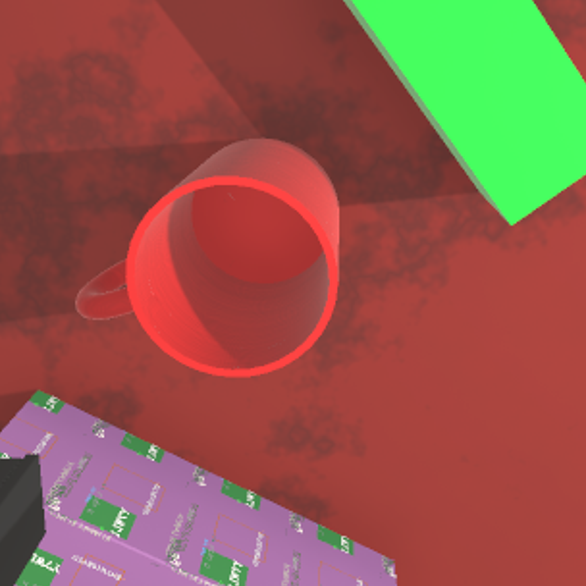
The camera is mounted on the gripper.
Of the block at x=467, y=41 and the mug at x=232, y=263, the lower depth value goes to the block.
The distance from the camera to the surface at x=498, y=274 is 341 mm.
Looking at the surface at x=232, y=579 and the surface at x=425, y=583, the one further back is the surface at x=425, y=583.
The 3D distance between the mug at x=232, y=263 and the block at x=467, y=41 comes to 157 mm.
As far as I can tell, the surface at x=426, y=14 is 243 mm from the camera.
